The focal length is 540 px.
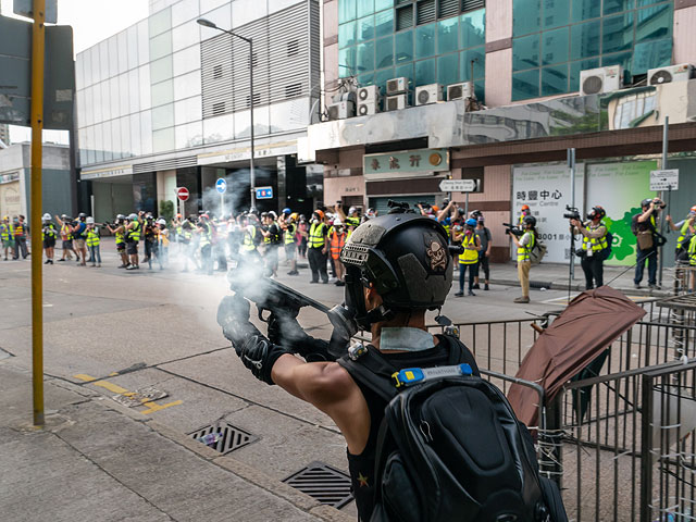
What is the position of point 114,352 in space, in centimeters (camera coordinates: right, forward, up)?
(-313, 724, -123)

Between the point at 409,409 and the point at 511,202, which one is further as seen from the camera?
the point at 511,202

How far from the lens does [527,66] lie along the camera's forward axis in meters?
17.8

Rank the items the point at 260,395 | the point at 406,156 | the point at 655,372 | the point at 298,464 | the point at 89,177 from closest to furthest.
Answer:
the point at 655,372 → the point at 298,464 → the point at 260,395 → the point at 406,156 → the point at 89,177

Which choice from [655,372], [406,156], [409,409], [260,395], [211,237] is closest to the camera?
[409,409]

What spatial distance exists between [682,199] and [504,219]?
535 cm

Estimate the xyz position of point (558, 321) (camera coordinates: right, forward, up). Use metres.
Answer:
(1.30, 3.33, -0.37)

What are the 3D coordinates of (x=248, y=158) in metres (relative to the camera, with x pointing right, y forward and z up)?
(-5.03, 27.33, 5.20)

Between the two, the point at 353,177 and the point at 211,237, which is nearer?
the point at 211,237

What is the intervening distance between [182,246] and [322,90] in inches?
370

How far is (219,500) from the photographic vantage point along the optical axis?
128 inches

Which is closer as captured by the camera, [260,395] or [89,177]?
[260,395]

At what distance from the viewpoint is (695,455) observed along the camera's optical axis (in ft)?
9.23

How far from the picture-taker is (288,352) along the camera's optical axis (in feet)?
6.43

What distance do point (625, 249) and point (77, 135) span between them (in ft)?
133

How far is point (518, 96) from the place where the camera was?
59.2ft

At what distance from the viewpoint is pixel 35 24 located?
13.3 ft

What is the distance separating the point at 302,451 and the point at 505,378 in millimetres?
2011

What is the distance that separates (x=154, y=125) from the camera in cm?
3334

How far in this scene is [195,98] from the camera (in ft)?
98.2

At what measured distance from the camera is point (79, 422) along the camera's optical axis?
4445 mm

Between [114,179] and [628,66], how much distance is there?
36735 millimetres

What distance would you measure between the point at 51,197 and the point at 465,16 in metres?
36.2
